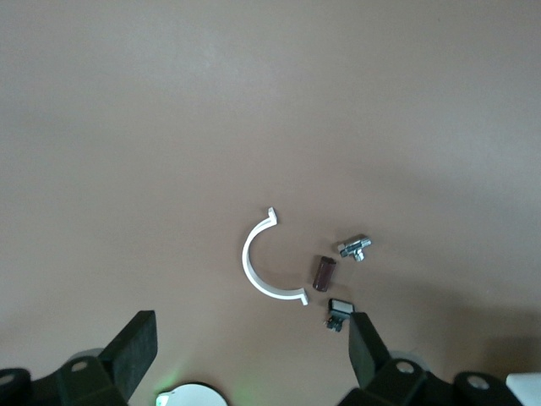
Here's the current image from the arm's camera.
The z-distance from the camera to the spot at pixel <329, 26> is 526 millimetres.
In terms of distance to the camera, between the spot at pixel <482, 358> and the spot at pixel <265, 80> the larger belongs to the spot at pixel <482, 358>.
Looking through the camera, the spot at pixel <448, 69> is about 527 millimetres away.
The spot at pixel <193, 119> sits 585 millimetres from the camera.
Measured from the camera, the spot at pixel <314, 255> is 633 millimetres away.
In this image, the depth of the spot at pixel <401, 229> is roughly 604 millimetres.
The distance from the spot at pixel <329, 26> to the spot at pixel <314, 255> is 399 millimetres.
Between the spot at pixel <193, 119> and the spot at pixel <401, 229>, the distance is 430 millimetres.
